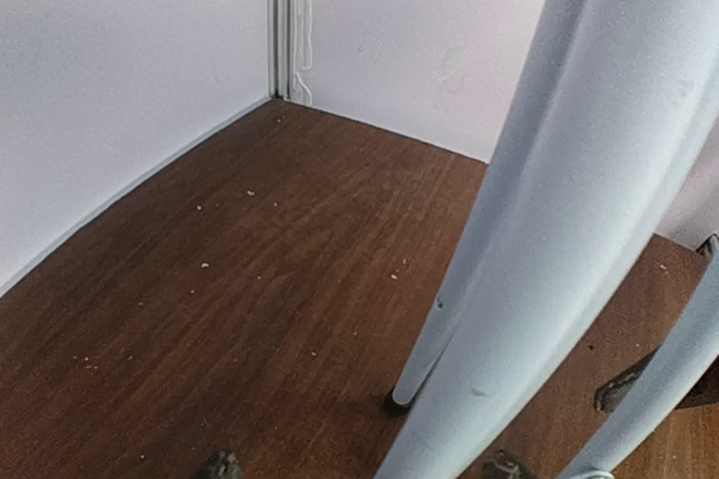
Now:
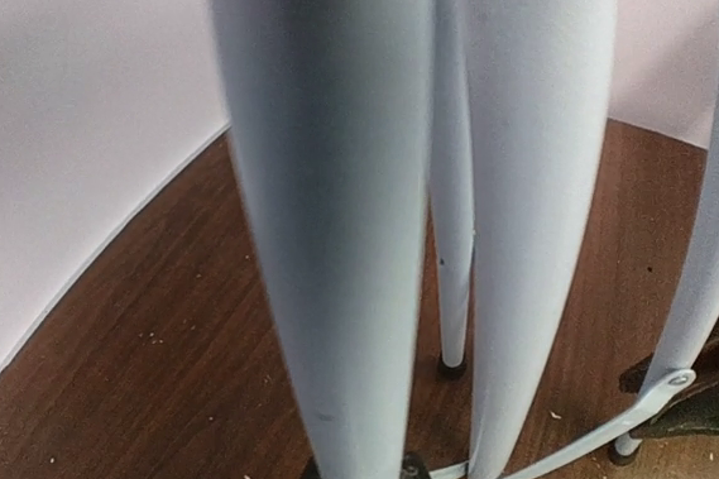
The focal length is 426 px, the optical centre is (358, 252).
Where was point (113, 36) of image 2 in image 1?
[90, 36]
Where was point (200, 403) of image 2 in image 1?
[132, 439]
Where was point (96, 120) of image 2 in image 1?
[58, 121]
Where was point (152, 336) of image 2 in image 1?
[87, 361]
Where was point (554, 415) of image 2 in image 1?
out of view
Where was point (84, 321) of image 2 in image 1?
[17, 332]
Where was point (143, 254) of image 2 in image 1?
[86, 271]
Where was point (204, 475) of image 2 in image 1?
out of view
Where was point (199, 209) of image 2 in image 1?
[148, 232]
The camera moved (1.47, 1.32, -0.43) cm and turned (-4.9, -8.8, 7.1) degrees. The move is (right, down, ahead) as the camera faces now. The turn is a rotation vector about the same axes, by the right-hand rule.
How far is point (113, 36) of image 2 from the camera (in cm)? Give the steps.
Same point in image 1: (90, 36)
Lens distortion: too large to triangulate
Estimated depth: about 36.8 cm
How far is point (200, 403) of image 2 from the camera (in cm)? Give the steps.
Same point in image 1: (132, 439)
Lens distortion: too large to triangulate
Estimated depth: about 28.5 cm
